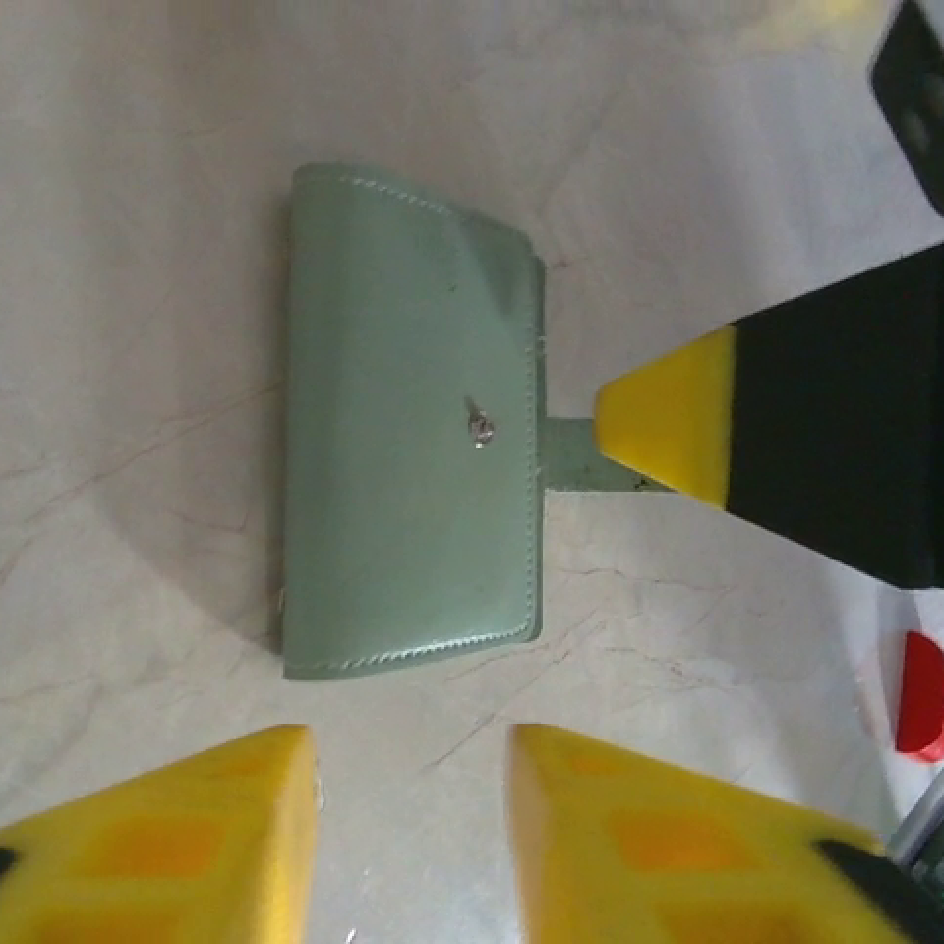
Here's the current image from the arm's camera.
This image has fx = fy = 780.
What distance separates the sage-green wallet at <412, 502> from the camera?
[A] 17.1cm
[B] 27.9cm
[C] 45.7cm
[D] 10.4cm
A
